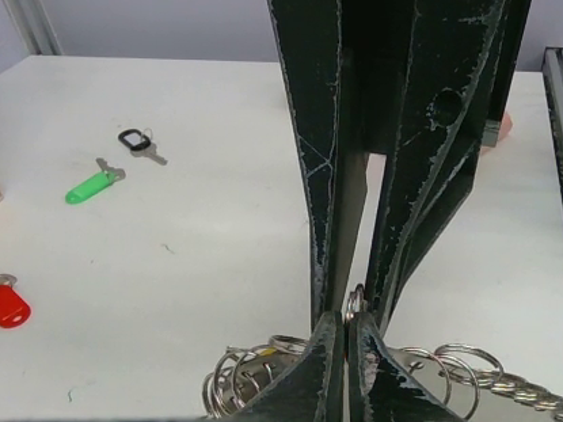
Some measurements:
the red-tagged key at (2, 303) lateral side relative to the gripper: left
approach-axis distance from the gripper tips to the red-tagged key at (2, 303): 13.2 cm
